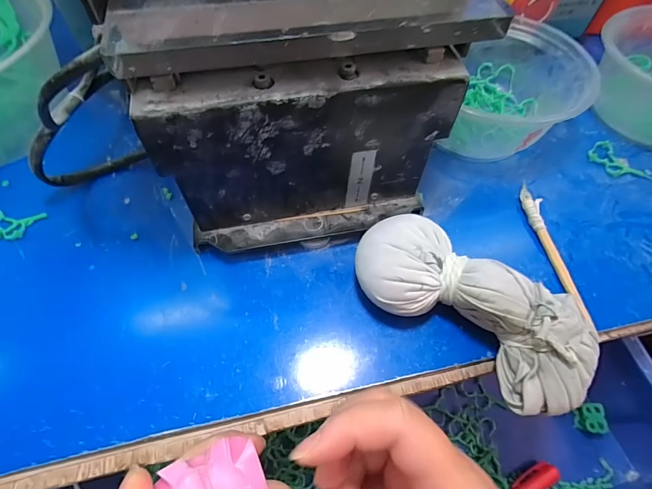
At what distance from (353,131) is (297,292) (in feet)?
0.347

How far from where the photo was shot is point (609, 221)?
26.6cm

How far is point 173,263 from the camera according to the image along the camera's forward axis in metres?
0.245

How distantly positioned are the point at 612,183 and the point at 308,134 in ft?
0.828

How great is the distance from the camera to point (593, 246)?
258 mm

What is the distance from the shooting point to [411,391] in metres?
0.209

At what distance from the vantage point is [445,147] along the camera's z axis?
297 mm

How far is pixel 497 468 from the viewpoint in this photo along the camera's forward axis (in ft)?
1.011

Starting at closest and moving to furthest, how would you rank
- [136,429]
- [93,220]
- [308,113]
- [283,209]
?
[308,113]
[136,429]
[283,209]
[93,220]

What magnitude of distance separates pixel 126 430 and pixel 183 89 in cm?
17.5

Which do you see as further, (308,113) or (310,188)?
(310,188)

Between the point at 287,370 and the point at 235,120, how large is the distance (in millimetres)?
138

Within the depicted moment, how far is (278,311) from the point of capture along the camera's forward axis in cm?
22.7

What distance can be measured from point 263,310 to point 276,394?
0.166 ft

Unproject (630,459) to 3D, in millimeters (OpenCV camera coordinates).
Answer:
(254, 179, 305)

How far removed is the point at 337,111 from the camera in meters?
0.175

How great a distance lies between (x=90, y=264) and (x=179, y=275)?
6.0cm

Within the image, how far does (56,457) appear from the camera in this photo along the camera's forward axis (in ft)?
0.607

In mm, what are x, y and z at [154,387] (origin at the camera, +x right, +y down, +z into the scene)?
(-96, 80, 203)

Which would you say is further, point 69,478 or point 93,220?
point 93,220

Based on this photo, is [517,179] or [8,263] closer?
[8,263]

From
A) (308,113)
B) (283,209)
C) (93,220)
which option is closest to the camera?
(308,113)

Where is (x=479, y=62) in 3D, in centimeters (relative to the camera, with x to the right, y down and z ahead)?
(13.6, -16.2, 32.4)
